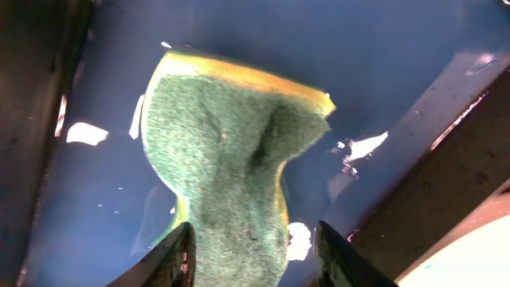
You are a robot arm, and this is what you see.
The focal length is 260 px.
the sponge forward distance from tips along the tool axis (cm): 2.1
the sponge lateral position vs fingertips (cm): 0.7 to the left
Wrist image vertical direction from the gripper axis for the sponge: up
